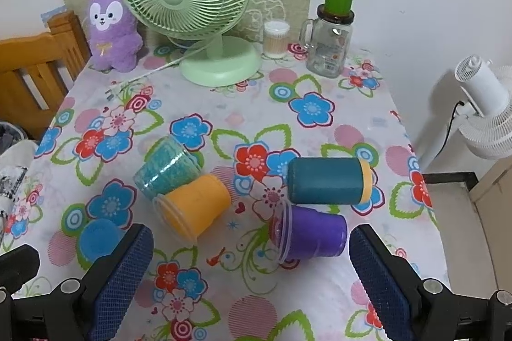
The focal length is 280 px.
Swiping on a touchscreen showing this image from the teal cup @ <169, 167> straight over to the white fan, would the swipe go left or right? Right.
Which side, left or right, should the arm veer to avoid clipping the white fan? Left.
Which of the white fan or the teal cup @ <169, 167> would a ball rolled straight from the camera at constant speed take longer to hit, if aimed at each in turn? The white fan.
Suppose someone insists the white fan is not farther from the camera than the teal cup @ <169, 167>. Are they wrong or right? Wrong.
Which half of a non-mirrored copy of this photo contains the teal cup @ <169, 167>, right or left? Left.
